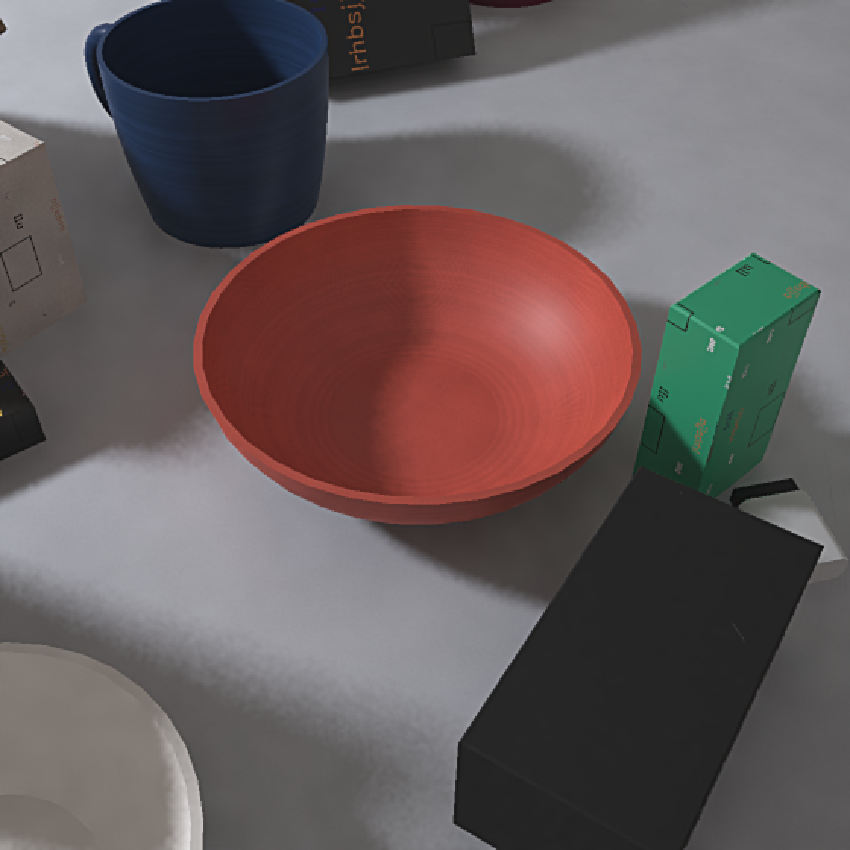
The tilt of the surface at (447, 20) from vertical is 28 deg.
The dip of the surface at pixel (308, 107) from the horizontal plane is 87 deg.
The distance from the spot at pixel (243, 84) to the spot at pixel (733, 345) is 29.6 cm.
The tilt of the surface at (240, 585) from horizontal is 0 deg.
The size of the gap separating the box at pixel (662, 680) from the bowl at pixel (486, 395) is 1.6 cm.
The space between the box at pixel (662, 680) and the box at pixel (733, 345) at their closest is 2.8 cm.
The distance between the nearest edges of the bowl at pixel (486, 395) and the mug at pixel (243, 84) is 4.6 cm.
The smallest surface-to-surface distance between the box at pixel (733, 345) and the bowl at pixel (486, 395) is 0.5 cm.
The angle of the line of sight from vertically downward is 44 deg.
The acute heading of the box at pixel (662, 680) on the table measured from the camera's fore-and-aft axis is 31 deg.
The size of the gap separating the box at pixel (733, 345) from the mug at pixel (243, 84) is 19.0 cm.
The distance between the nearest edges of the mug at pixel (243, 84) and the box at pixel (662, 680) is 21.3 cm.
